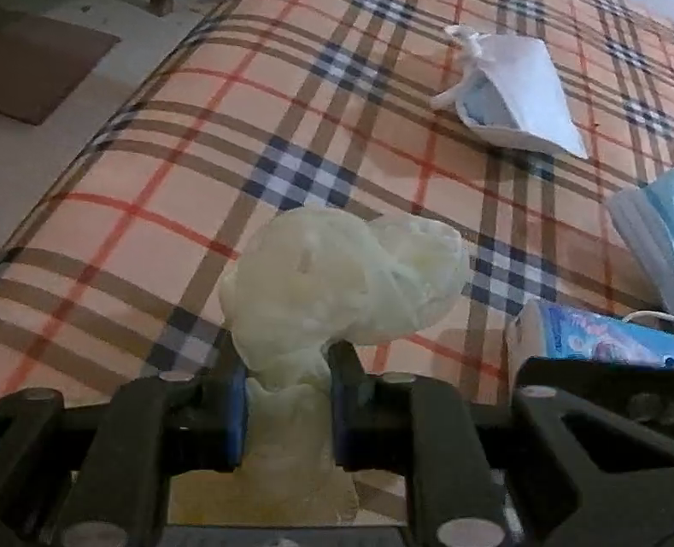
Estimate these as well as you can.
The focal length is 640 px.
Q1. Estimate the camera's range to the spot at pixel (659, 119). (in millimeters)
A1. Estimated at 395 mm.

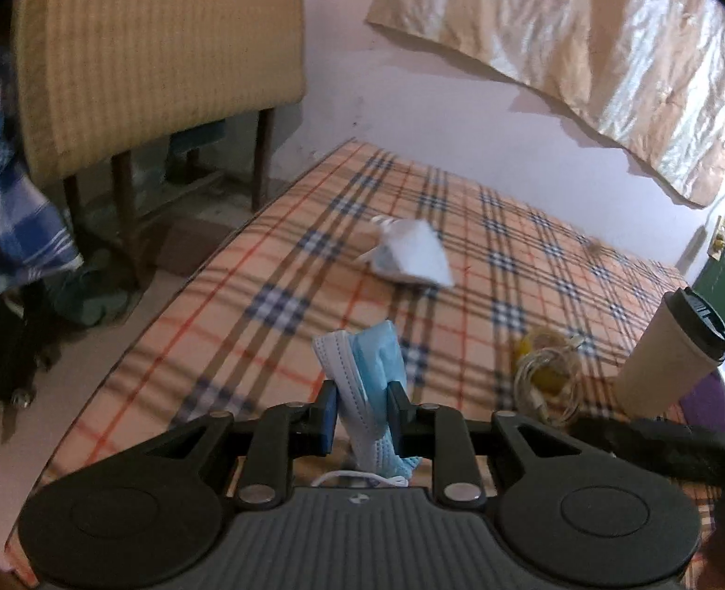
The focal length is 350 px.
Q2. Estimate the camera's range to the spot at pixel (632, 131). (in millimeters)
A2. Estimated at 743 mm.

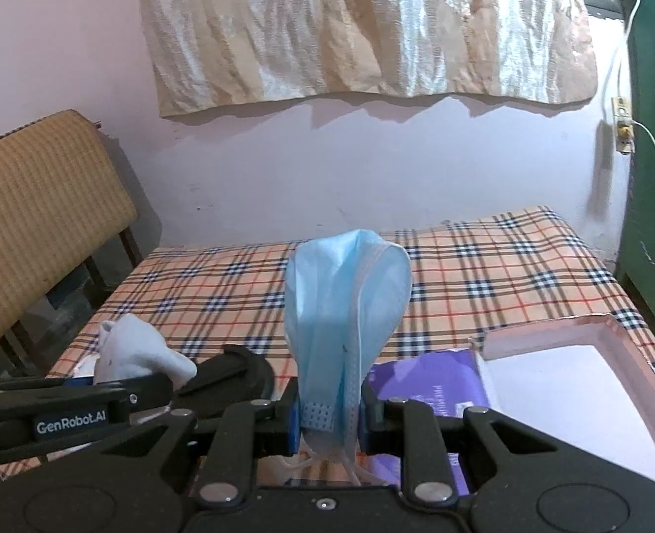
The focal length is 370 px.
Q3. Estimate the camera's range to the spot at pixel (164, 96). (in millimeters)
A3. Estimated at 954 mm.

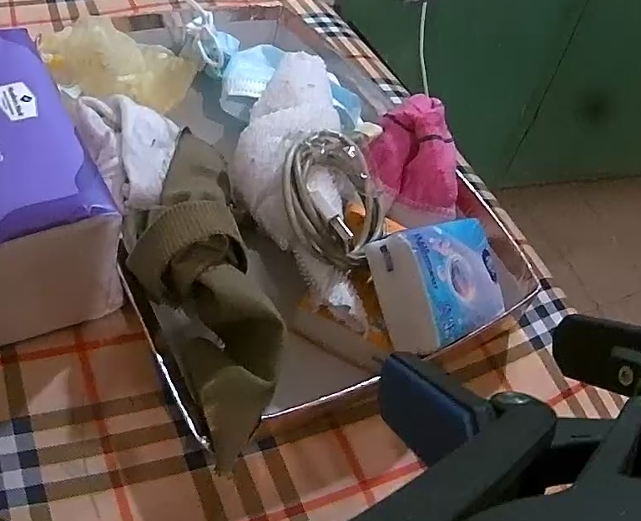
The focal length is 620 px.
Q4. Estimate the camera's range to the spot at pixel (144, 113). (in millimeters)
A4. Estimated at 307 mm.

